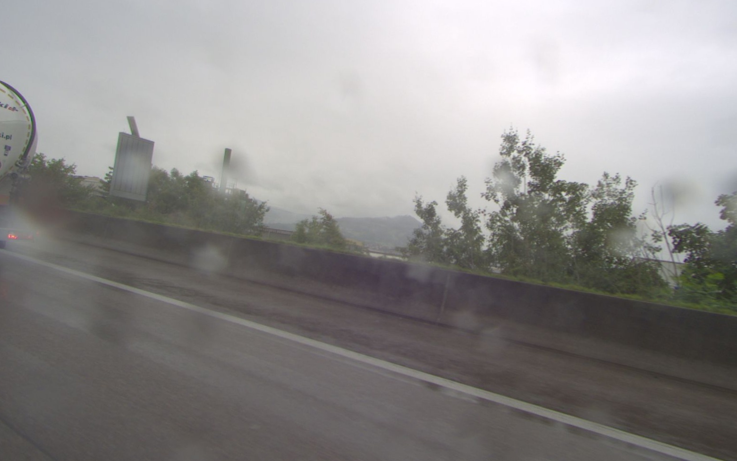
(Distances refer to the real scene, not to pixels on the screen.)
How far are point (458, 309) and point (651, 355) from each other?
11.8ft

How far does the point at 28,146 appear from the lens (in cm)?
968

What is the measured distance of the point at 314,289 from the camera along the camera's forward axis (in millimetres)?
11633

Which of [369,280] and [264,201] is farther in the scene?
[264,201]

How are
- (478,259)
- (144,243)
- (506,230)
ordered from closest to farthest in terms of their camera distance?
(144,243) → (506,230) → (478,259)

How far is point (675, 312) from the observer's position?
24.6 feet

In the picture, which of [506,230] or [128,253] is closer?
[128,253]

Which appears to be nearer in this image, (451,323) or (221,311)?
(221,311)

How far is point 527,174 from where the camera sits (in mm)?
16291

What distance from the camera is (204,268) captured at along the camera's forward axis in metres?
14.0

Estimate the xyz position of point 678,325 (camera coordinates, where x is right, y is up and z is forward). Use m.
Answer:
(5.17, -1.52, 7.43)

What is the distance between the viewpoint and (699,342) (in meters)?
7.20

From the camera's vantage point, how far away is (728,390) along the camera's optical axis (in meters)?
6.71

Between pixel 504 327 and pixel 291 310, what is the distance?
416 cm

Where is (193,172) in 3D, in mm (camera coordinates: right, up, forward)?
(-11986, 3801, 32979)

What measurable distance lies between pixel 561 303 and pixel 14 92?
1104cm

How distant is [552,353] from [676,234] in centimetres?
1136

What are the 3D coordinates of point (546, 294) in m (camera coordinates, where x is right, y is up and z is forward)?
(3.40, -1.17, 8.69)

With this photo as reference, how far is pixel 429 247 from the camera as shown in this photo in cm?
2175

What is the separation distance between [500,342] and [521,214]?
8.91 m

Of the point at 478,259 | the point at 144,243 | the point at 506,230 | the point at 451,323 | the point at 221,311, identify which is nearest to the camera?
the point at 221,311

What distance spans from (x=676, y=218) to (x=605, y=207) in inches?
84.1

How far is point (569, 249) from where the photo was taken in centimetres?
1767
